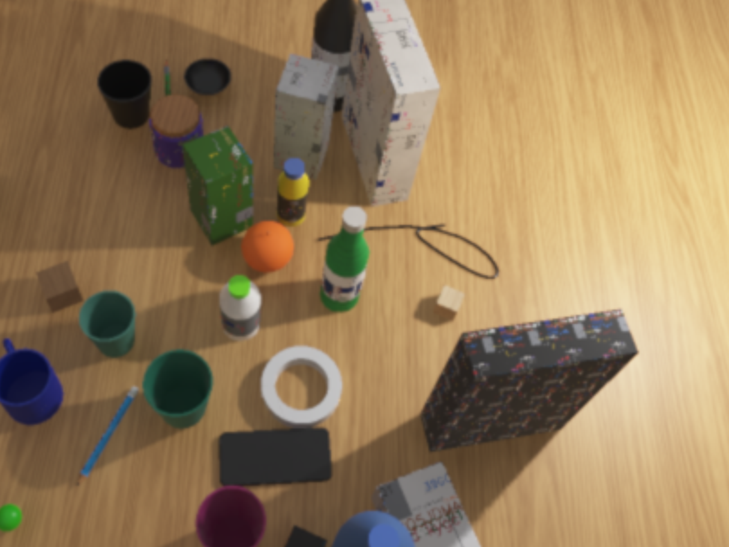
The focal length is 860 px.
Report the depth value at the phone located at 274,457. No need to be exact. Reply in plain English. 1.2 m from the camera.
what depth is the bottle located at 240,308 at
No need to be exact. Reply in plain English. Close to 1.2 m.
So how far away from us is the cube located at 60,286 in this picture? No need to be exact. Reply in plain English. Roughly 1.2 m from the viewpoint.
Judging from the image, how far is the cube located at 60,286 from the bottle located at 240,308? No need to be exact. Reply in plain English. I'd say 0.3 m.
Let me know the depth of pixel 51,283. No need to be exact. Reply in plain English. It's roughly 1.2 m from the lens.
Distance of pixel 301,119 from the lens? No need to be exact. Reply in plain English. I'd say 1.3 m.
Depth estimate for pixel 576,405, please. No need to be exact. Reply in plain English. 1.2 m from the camera.
